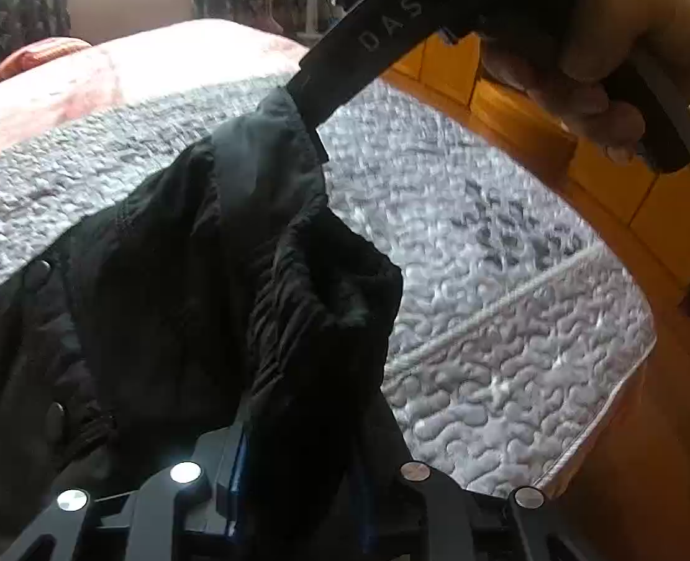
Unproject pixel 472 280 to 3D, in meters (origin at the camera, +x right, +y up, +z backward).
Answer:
(0.126, 0.001, -0.366)

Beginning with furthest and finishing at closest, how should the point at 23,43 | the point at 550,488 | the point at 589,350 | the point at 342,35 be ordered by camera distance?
the point at 23,43
the point at 589,350
the point at 550,488
the point at 342,35

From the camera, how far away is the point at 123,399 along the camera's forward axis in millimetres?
132

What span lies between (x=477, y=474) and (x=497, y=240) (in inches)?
10.51

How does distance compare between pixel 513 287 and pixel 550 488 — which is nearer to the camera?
pixel 550 488

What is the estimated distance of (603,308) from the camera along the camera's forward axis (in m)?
0.378

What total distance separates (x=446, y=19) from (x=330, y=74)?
3.7 cm

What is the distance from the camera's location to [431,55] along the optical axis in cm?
183.6

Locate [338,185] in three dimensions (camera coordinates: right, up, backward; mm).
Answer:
(-7, 111, -438)

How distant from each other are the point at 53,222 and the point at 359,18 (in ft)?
1.387

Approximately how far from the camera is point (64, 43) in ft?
4.027

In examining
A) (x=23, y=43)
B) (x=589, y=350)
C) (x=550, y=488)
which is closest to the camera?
(x=550, y=488)

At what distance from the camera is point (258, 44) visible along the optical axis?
894 millimetres

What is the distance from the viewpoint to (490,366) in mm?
306

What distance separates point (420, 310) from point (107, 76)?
92.4 cm

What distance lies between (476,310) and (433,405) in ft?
0.347

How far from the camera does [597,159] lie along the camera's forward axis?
1.332m

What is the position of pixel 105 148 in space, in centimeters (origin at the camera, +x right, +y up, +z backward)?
(-34.0, 19.9, -45.3)

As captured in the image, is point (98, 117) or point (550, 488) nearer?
point (550, 488)

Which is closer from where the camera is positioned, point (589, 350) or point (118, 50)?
point (589, 350)

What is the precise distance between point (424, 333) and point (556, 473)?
16.4 centimetres

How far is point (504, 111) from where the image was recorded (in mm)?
1537

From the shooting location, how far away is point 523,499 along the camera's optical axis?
0.210ft
